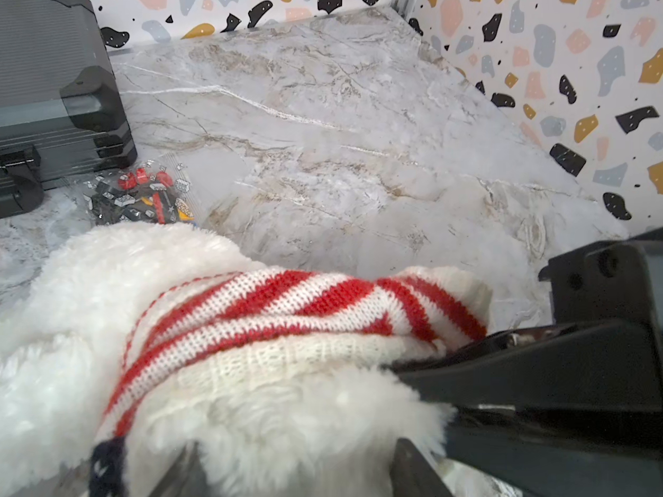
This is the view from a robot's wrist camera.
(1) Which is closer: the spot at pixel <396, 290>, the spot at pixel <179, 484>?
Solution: spot at pixel <179, 484>
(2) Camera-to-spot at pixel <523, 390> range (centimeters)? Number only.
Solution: 10.2
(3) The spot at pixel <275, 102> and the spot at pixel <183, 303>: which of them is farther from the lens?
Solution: spot at pixel <275, 102>
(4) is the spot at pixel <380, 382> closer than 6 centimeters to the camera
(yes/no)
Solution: No.
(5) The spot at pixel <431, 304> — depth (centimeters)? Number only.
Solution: 13.4
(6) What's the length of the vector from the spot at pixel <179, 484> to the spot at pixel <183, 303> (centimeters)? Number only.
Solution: 5.5
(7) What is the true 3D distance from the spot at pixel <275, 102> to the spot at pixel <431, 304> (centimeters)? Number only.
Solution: 46.2
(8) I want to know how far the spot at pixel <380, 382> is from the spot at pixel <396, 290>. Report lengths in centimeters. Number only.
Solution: 3.6
